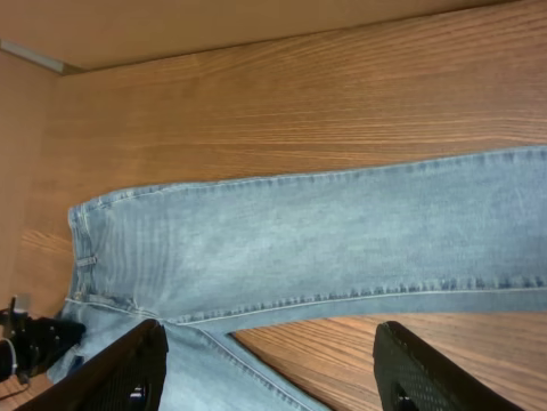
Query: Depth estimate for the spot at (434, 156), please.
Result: Around 0.418 meters.
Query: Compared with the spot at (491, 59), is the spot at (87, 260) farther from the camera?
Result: yes
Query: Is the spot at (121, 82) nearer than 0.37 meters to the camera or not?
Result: no
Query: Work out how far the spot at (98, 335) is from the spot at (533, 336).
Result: Looks like 0.644 meters.
